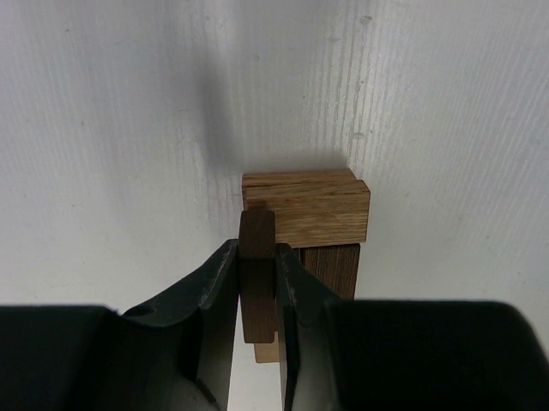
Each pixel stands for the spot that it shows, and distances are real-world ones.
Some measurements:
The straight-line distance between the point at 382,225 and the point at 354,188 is 53 mm.
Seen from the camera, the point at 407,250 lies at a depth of 211 mm.
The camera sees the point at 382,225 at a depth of 201 mm.
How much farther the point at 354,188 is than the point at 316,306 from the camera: 83 mm.
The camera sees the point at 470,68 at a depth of 158 mm.
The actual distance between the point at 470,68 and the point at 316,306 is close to 148 mm.
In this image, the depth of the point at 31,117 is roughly 158 mm.
